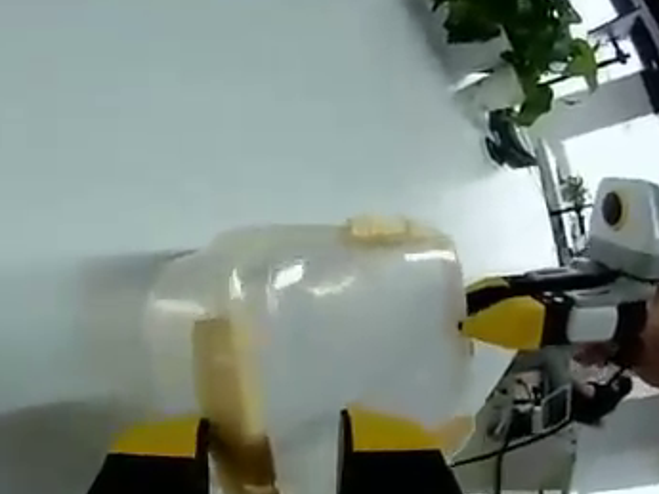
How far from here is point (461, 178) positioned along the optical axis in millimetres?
527

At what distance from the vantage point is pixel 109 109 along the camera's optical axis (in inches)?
6.15

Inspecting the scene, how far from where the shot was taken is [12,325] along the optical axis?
0.11m

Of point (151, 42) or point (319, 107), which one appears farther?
point (319, 107)

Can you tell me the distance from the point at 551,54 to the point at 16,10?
2.260 feet

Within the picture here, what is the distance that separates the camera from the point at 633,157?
3819mm

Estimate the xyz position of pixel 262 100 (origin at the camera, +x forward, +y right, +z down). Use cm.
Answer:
(24.0, -4.1, -9.2)

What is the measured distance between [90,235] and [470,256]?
0.45m

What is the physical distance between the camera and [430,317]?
0.20 meters

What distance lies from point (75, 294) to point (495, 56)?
0.72m

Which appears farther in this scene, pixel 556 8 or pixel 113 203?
pixel 556 8

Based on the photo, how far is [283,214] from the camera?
9.26 inches

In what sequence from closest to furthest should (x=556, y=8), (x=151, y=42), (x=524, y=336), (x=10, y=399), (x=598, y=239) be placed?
1. (x=10, y=399)
2. (x=151, y=42)
3. (x=524, y=336)
4. (x=598, y=239)
5. (x=556, y=8)

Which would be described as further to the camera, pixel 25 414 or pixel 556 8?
pixel 556 8

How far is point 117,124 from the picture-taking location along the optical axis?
0.16m

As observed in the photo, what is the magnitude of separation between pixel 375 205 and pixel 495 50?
19.58 inches

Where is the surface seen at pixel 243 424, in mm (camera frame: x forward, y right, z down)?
(102, -23, 49)

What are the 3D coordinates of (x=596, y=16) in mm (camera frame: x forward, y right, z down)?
(3866, 3667, -2975)

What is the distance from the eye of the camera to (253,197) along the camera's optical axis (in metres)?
0.22

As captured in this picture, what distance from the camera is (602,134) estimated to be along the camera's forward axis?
160.67 inches

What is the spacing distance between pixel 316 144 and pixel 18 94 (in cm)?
19.4

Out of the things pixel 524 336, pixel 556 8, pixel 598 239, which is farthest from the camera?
pixel 556 8

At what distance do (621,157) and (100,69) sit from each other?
17.509ft
